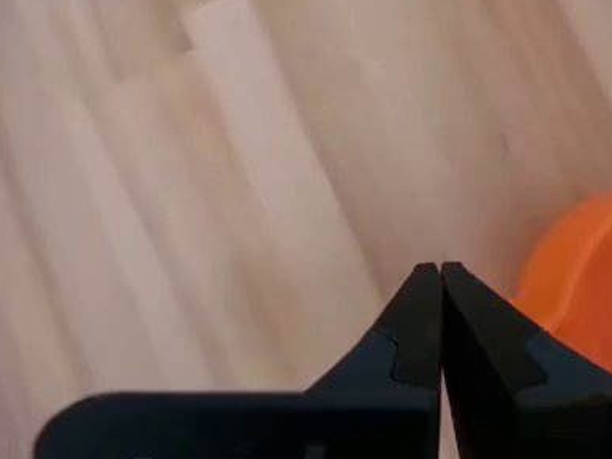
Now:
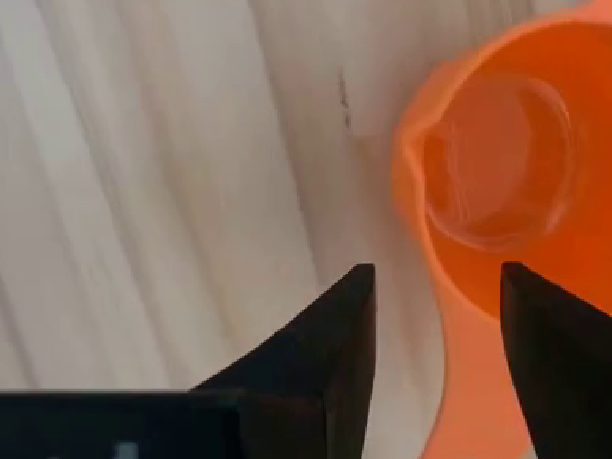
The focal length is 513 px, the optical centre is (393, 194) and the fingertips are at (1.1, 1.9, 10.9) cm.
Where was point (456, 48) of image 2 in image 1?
[556, 203]
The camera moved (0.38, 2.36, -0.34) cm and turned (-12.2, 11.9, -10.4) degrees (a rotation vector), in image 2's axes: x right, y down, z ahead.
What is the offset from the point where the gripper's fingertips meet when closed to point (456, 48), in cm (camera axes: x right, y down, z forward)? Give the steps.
Match in image 1: (556, 203)
Lens distortion: small
Corrected for the turn = (556, 203) rotated by (12.2, -11.9, 10.4) degrees = (452, 114)
Disparity in y = 114 - 48 = 66 px
Pixels from centre = 114 - 194 = -80 px
Depth = (focal length * move down - pixels from centre * move ahead) / disparity = (513 * 2.36 - (-80) * (-0.34)) / 66 = (1210.68 - 27.2) / 66 = 1183.48 / 66 = 17.9 cm
Right of the camera = (x - centre x) * depth / focal length = (456 - 393) * 17.9 / 513 = 2.2 cm
Down from the camera = (y - centre y) * depth / focal length = (48 - 194) * 17.9 / 513 = -5.1 cm
Offset = (right, down, depth) - fingertips = (2.2, -5.1, 17.9) - (1.1, 1.9, 10.9) = (1.1, -7.0, 7.0) cm
Would closing now pinch that exact spot? no
